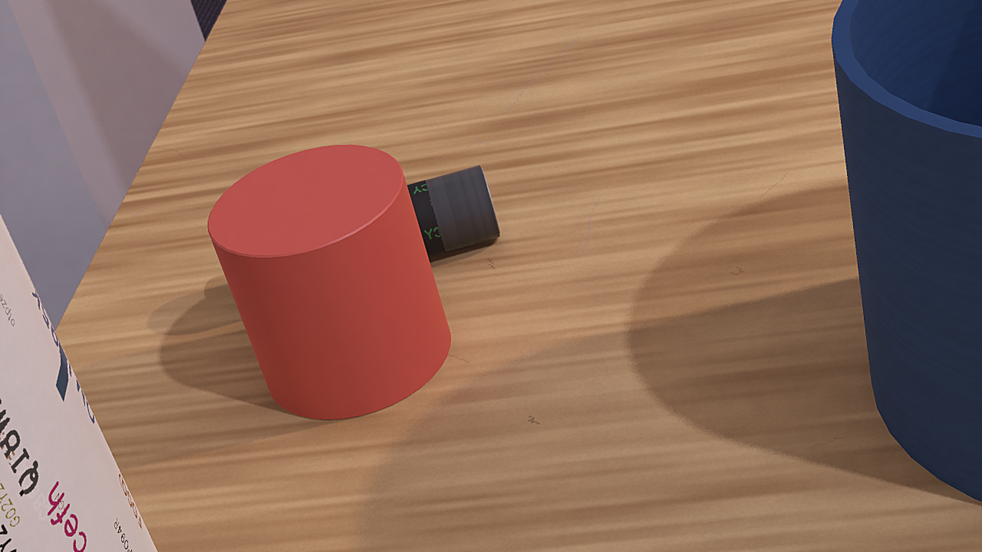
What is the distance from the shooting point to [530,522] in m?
0.310

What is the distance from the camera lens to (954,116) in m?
0.323

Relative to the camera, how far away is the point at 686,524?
0.984 ft

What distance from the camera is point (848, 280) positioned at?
35.0cm

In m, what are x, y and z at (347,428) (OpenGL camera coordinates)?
(-0.031, -0.033, -0.347)

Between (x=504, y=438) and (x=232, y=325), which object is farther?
(x=232, y=325)

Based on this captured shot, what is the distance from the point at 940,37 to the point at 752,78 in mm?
122

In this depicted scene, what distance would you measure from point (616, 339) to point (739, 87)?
109 mm

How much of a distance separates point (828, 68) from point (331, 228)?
163 mm

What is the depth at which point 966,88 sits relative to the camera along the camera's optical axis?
321mm

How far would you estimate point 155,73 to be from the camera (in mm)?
1709

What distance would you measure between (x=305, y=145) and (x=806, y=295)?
16.9 cm

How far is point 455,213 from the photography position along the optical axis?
15.12 inches

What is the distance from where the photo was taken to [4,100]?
4.816ft

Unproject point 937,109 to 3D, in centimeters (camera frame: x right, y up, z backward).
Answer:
(8.9, 3.3, -32.0)

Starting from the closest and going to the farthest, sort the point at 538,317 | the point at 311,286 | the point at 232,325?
the point at 311,286 → the point at 538,317 → the point at 232,325
